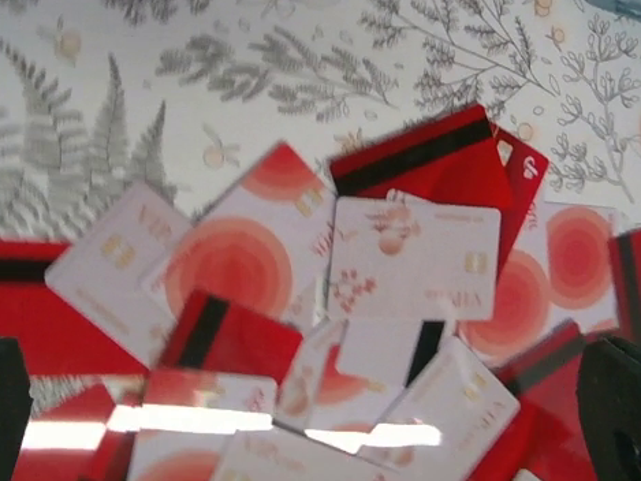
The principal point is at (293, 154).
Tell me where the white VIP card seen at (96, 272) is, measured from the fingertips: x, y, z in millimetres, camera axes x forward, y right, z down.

(139, -80, 12)

